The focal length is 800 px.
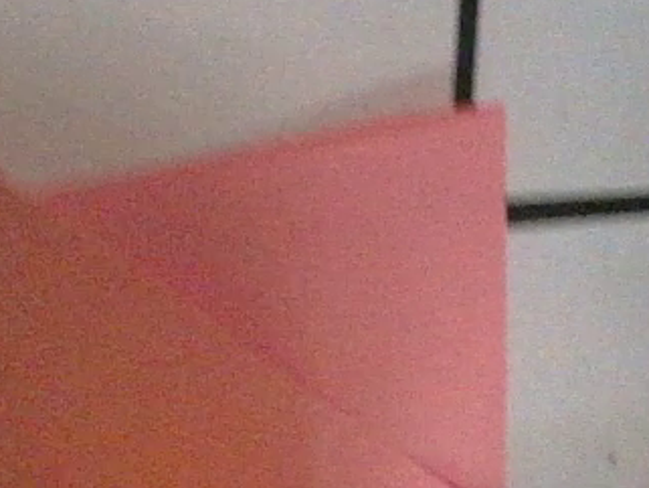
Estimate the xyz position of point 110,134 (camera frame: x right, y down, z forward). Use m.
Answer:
(-0.019, -0.010, 0.071)

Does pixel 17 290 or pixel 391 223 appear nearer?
pixel 17 290

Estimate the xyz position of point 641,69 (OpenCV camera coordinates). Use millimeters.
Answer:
(48, -26, 123)

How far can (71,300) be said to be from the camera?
0.070 meters

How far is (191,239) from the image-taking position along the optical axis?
0.077 metres

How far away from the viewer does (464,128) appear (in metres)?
0.098

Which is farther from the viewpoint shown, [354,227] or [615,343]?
[615,343]

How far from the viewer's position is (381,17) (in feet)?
0.292

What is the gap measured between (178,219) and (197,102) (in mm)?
11

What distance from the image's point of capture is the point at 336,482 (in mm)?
91

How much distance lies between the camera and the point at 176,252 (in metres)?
0.076

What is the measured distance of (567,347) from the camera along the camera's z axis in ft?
0.400

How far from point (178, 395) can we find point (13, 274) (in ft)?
0.068

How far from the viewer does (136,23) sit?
2.80 inches

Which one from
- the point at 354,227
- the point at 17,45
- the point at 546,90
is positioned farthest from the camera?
the point at 546,90

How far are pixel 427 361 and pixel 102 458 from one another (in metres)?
0.042

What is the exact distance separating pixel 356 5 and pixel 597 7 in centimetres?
4.4

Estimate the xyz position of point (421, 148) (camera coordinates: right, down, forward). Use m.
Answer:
(0.011, -0.011, 0.094)

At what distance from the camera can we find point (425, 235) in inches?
3.77

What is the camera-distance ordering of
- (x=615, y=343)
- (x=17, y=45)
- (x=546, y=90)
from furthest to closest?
(x=615, y=343), (x=546, y=90), (x=17, y=45)

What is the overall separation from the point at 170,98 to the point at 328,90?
1.9 centimetres

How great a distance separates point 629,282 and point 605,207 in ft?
0.051
